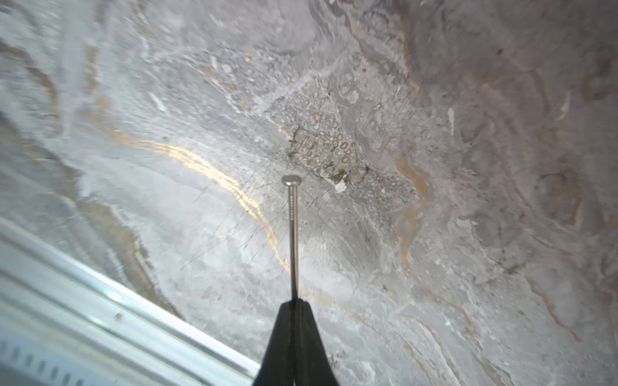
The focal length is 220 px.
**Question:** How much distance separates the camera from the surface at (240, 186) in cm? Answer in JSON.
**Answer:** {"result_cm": 12.9}

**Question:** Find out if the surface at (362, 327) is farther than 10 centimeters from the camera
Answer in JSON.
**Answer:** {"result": true}

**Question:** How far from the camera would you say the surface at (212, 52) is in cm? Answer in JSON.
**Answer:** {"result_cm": 11.1}

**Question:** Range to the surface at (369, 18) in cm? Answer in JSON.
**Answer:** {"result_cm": 10.4}

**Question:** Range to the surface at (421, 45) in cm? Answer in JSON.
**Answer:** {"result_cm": 10.6}

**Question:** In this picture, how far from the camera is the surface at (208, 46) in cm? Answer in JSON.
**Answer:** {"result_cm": 11.1}

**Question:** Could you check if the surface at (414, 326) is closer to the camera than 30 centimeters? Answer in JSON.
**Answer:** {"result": true}

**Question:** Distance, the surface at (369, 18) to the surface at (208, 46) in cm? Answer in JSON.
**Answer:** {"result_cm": 8.1}

